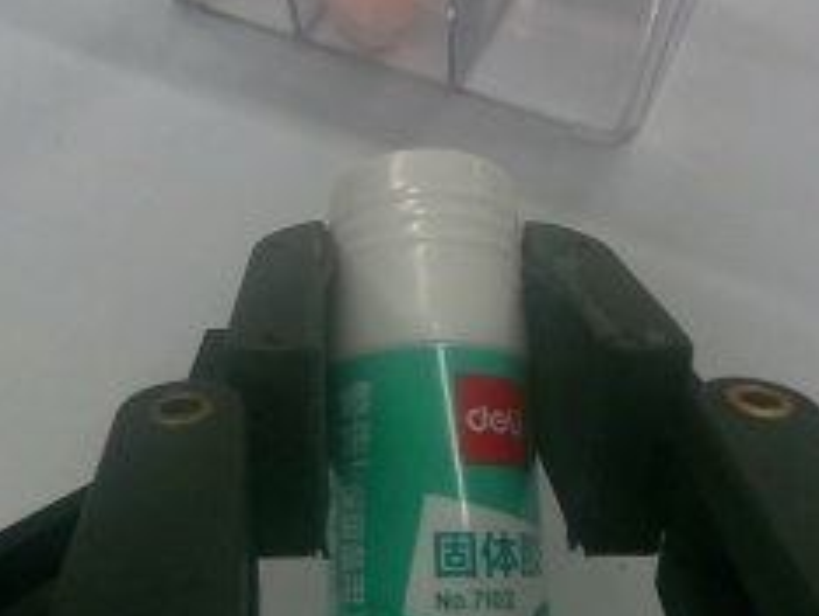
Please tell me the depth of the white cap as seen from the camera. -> ~9.8 cm
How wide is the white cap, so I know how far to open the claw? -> ~2.3 cm
